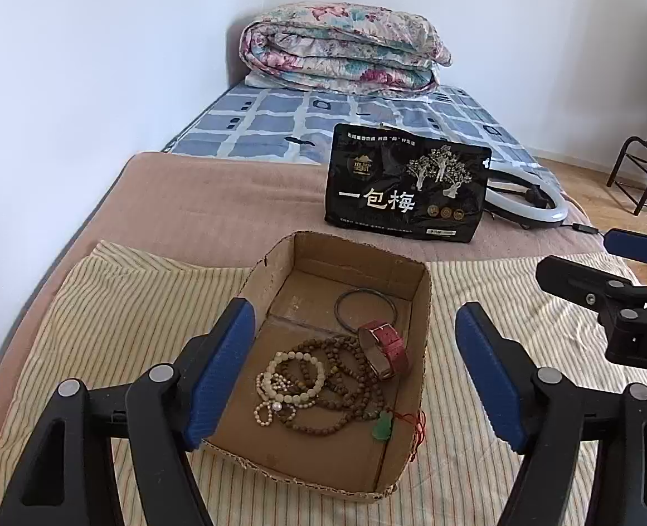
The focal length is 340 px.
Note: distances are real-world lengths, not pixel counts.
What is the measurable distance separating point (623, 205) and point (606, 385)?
1.76m

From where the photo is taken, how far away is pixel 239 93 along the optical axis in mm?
1044

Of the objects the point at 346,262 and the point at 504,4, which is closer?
the point at 346,262

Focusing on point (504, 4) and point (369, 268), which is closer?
point (369, 268)

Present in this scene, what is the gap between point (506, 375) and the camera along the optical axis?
7.8cm

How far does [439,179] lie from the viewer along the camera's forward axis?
46.6 centimetres

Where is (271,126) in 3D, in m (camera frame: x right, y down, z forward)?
(-0.137, -0.344, 0.819)

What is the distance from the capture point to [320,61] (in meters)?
1.02

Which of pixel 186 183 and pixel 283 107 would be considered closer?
pixel 186 183

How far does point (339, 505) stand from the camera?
0.779ft

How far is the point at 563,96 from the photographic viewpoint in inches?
55.86

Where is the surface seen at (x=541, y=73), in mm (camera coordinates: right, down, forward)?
(1164, -982, 1357)

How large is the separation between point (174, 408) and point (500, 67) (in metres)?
1.90

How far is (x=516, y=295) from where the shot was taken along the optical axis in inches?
16.60

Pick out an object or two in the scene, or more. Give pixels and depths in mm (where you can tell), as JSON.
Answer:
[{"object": "brown bead strands", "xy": [344, 383]}, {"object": "dark bangle", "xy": [366, 305]}, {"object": "green pendant", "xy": [382, 427], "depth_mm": 282}, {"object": "bed", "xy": [216, 209], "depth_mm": 518}, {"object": "striped cloth", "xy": [127, 309], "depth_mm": 350}, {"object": "pale bead bracelet", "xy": [290, 379]}]

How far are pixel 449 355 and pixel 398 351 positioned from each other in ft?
0.31

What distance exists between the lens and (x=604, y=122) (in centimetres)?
146.2

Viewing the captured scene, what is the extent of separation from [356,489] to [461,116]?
119.9 cm
